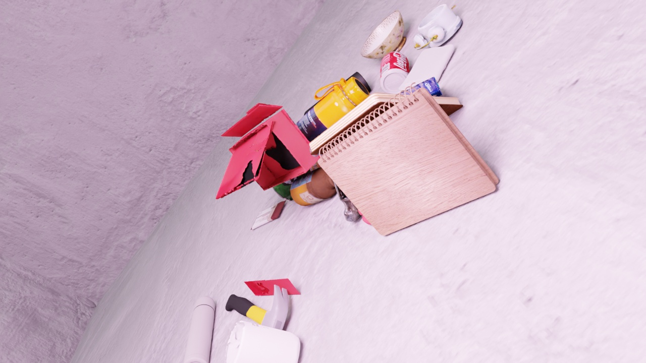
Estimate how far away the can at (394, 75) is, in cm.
102.4
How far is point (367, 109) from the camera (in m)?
0.73
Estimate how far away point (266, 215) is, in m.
1.24
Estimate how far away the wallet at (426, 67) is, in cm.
92.7
